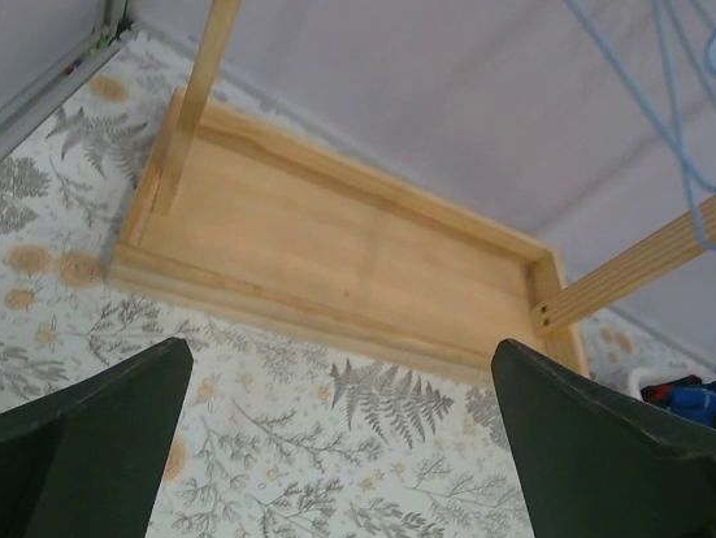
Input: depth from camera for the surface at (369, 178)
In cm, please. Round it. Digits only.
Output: 65
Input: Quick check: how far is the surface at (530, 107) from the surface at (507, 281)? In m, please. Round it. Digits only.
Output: 0.24
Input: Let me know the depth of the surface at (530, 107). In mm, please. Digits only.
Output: 655
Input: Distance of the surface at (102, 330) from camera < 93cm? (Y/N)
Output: Y
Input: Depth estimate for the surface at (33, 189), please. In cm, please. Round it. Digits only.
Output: 46
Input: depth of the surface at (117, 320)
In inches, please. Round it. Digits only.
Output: 17
